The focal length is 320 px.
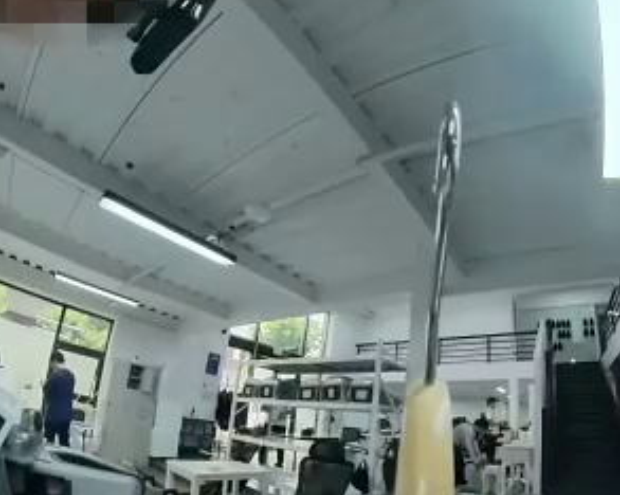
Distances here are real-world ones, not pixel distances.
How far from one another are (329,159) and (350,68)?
0.650 meters

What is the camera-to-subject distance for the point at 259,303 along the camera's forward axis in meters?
4.682

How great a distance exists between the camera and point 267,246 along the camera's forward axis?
331.7 cm

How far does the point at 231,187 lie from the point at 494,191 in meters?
1.897

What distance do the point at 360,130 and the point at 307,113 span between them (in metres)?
0.339

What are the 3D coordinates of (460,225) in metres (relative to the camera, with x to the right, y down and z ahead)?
(1.150, -0.219, 2.369)

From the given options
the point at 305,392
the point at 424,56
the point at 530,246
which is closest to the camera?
the point at 424,56

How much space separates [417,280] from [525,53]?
2.215 meters

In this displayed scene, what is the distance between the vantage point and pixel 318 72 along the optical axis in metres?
1.519

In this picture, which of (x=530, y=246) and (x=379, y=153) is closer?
(x=379, y=153)

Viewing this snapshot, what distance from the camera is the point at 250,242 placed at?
3.294 metres

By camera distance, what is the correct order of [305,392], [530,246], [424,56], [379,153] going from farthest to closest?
[305,392] → [530,246] → [379,153] → [424,56]

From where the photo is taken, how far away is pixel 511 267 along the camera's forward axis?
2.461 meters

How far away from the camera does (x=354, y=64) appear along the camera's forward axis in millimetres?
1552

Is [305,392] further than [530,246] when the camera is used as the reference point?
Yes

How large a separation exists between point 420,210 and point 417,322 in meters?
1.212

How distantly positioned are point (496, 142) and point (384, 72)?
731 mm

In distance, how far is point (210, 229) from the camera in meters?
3.181

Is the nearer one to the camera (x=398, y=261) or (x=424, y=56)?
(x=424, y=56)

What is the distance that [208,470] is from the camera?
2346mm

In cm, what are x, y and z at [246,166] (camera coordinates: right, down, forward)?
(-44.3, -56.1, 237.0)

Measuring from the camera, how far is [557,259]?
2198 millimetres

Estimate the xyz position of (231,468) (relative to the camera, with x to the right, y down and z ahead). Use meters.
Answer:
(-0.833, 1.890, 2.527)
